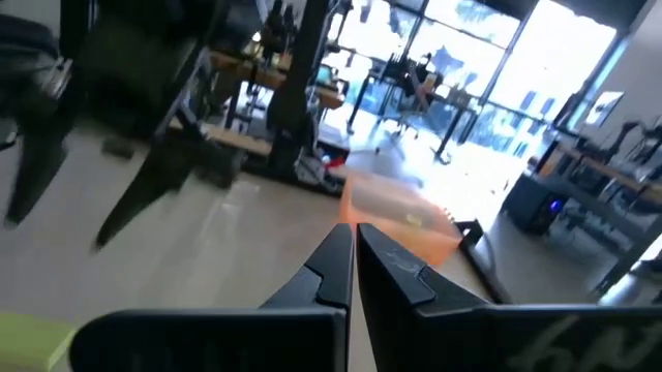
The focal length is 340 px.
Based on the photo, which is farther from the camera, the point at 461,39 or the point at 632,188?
the point at 461,39

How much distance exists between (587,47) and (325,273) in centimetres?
531.4

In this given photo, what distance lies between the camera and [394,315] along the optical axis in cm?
7.0

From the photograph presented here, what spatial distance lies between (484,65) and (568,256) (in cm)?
248.9

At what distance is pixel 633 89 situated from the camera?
3548 millimetres

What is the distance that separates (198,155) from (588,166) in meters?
3.863

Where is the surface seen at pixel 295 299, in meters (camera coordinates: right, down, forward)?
(-0.006, 0.021, 0.062)

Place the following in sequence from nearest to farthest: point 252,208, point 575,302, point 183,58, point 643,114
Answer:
point 183,58 → point 252,208 → point 575,302 → point 643,114

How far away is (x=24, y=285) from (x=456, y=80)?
4.609 m

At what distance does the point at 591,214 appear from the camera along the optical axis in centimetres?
308.1

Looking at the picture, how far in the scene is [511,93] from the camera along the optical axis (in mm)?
4294

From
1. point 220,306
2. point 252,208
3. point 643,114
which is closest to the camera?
point 220,306

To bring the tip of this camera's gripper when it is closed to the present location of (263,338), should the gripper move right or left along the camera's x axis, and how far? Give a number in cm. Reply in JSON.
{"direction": "left", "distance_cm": 1.8}

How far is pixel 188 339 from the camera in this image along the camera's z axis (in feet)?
0.117

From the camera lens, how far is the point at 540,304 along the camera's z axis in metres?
2.068

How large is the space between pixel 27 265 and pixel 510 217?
3525 mm

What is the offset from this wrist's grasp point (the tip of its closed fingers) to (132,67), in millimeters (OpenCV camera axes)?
(-135, -92, 104)

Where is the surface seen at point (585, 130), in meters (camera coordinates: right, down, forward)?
(2.576, -0.527, 3.342)

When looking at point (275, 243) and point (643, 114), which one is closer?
point (275, 243)

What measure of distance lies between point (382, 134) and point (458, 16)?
166.5 cm

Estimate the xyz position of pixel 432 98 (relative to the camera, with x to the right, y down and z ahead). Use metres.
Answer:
(1.271, -1.036, 4.115)

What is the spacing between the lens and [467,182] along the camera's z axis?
12.366 ft

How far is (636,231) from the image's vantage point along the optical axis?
254.5 centimetres

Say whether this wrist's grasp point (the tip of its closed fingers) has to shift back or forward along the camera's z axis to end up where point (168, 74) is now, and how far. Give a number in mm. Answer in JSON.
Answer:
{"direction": "forward", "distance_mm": 112}

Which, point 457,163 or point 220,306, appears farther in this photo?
point 457,163

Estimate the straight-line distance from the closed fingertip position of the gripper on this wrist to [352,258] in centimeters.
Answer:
2.9

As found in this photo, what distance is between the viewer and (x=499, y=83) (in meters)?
4.263
